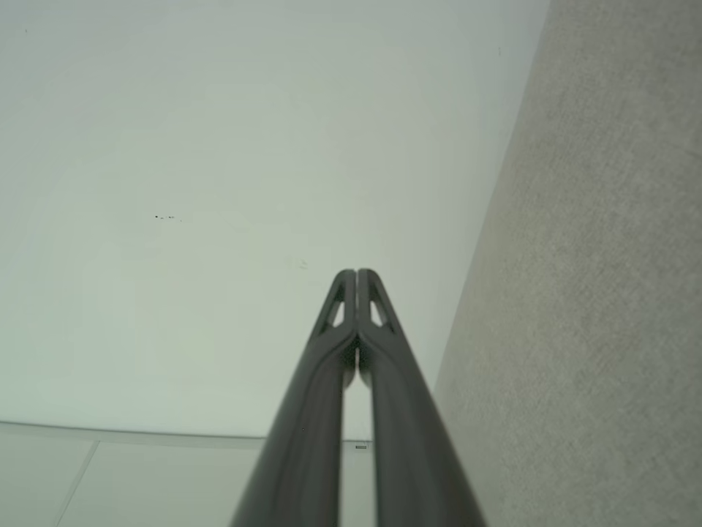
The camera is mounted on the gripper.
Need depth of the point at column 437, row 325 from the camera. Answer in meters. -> 0.733 m.
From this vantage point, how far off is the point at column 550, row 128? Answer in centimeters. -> 25.9 cm.
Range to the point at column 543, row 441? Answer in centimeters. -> 24.1 cm.
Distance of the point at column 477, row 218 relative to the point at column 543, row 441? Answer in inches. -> 16.6 in.
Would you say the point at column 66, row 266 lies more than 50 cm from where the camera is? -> Yes.
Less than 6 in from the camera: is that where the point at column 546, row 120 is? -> No.
